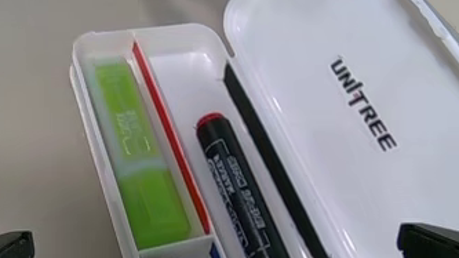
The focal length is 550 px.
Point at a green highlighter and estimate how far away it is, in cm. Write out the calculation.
Location: (150, 199)
Edges: (111, 160), (157, 145)
Size in the image = sqrt((157 - 111)^2 + (160 - 145)^2) = 48 px
Actual size: about 2.3 cm
Distance = focal length * actual size / size in the image = 550 * 2.3 / 48 = 26.4 cm
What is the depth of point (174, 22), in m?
0.330
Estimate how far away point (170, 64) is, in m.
0.310
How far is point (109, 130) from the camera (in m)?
0.266
